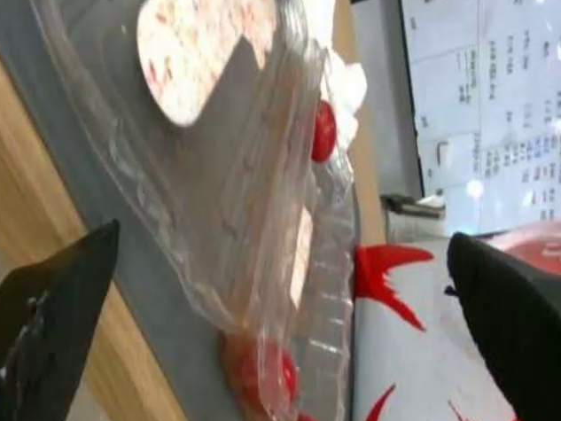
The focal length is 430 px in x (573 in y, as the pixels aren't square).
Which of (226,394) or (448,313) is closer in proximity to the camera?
(226,394)

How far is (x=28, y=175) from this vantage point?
0.098m

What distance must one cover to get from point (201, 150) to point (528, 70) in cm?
308.1

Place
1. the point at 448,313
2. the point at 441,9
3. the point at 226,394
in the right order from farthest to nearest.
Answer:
1. the point at 441,9
2. the point at 448,313
3. the point at 226,394

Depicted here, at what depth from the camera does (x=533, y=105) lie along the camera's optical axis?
9.379 ft

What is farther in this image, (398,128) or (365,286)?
(398,128)

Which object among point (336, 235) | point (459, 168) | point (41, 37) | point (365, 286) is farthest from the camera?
point (459, 168)

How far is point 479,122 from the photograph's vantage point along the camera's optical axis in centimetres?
303.1

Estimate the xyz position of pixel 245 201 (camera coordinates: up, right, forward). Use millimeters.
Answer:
(3, -15, 189)

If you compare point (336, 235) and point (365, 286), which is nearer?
point (336, 235)

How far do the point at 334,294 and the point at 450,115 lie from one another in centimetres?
305.4

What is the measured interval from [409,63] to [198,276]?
300.7cm

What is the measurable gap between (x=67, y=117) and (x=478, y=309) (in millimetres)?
113

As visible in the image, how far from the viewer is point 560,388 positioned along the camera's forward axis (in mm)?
88

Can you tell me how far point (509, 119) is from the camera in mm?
2951

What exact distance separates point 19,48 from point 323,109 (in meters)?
0.213

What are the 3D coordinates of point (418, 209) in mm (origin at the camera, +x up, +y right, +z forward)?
(0, 762, 2465)

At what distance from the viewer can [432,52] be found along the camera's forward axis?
288.3 cm

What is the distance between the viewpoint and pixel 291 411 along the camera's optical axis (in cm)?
17.6

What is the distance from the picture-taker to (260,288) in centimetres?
16.3

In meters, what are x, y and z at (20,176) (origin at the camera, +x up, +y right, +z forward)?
(0.006, -0.060, 0.096)

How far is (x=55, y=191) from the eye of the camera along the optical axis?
0.104 m

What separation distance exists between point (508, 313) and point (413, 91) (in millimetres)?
3095
